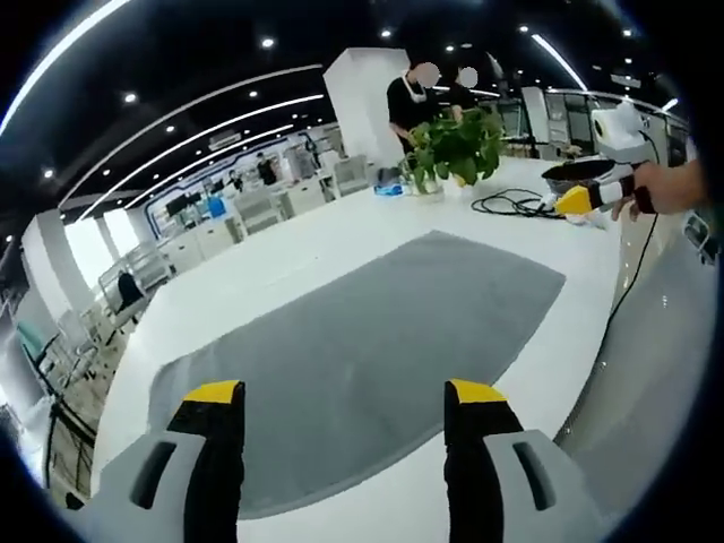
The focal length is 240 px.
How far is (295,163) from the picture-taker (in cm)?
325.5

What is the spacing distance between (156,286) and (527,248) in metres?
3.111

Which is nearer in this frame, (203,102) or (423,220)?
(423,220)

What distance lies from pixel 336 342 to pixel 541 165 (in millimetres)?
1521

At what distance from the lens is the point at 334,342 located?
32.8 centimetres

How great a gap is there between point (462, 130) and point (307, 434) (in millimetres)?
787

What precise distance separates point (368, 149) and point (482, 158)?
3124 millimetres

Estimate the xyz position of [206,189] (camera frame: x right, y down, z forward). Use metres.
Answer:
(-3.604, -2.121, 4.819)

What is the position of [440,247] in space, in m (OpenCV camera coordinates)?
(0.183, -0.061, 0.480)

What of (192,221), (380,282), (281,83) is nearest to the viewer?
(380,282)

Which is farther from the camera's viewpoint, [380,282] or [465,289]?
[380,282]

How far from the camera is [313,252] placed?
2.103ft

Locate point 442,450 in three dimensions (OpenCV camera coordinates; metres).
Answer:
(0.080, 0.157, 0.162)

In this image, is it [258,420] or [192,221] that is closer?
[258,420]

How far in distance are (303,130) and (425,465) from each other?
6.844m

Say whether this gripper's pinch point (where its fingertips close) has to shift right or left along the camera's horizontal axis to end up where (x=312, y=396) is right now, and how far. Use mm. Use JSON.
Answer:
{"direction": "left", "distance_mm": 45}

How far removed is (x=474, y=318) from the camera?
0.947 ft

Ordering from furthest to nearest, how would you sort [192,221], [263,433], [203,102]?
[192,221] → [203,102] → [263,433]

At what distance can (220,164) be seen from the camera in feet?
16.749

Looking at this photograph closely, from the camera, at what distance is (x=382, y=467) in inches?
6.47

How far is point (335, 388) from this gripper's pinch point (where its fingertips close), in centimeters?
15.8

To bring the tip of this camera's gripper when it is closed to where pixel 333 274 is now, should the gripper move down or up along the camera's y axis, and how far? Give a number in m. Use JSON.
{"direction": "up", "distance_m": 0.054}

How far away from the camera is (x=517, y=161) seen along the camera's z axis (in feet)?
3.898

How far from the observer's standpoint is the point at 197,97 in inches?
92.67

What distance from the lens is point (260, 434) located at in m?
0.218

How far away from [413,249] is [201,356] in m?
0.484

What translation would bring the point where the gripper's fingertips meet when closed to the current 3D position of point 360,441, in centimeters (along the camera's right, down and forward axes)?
(0.9, 11.0, 6.9)
